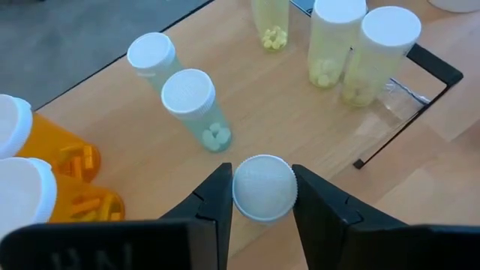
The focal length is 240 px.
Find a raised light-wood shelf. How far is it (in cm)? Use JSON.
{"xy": [301, 128], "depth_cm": 17.1}
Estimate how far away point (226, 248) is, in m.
0.090
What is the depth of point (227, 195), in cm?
8.4
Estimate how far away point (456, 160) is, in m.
0.285
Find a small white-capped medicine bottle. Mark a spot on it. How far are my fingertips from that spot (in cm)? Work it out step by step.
Where the fingertips would meet: at (264, 179), depth ≈ 11.0 cm
Small white-capped medicine bottle: at (263, 187), depth ≈ 9.7 cm
Ahead = object depth − fingertip depth = 9.7 − 11.0 = -1.3 cm
Right of the fingertips ≈ -0.1 cm
Down from the fingertips ≈ 0.1 cm
Distance = √(ahead² + right² + down²) = √((-1.3)² + (-0.1)² + 0.1²) = 1.3 cm
